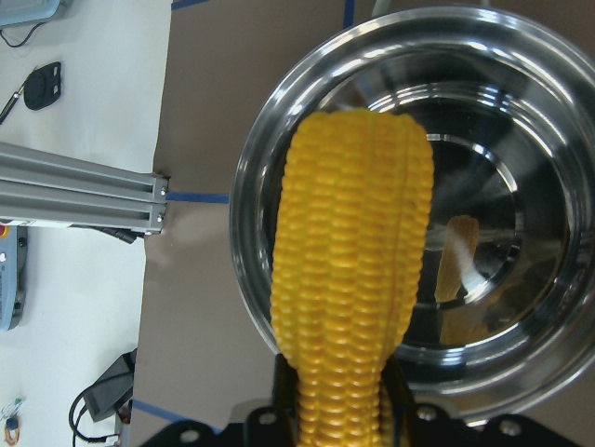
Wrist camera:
How far off is the spot at [573, 309] from whoever took this picture?

22.7 cm.

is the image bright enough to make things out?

Yes, the lighting is good enough to see the main objects clearly, with some glare on the shiny metal.

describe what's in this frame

A gripper at the bottom edge holds a yellow ear of corn over a shiny metal bowl or pot on a brown surface marked with blue tape, with a metal beam and some cables and devices off to the left.

